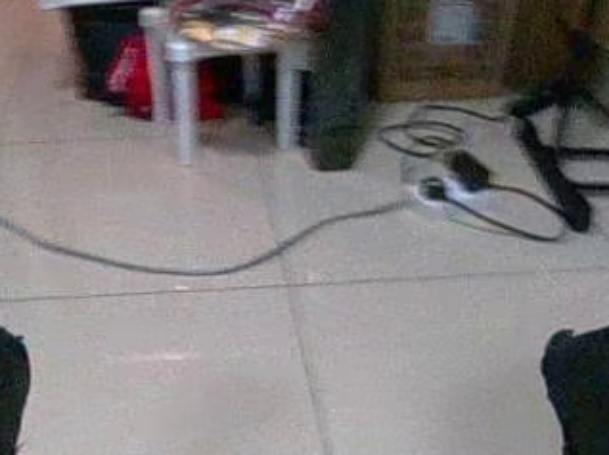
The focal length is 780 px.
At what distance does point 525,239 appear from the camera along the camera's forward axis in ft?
4.231

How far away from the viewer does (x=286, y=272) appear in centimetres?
120.3

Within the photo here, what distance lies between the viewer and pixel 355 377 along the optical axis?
1.017m

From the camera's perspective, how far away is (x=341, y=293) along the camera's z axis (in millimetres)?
1165

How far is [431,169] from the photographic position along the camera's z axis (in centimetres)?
147.7

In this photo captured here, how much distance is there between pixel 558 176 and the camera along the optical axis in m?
1.405
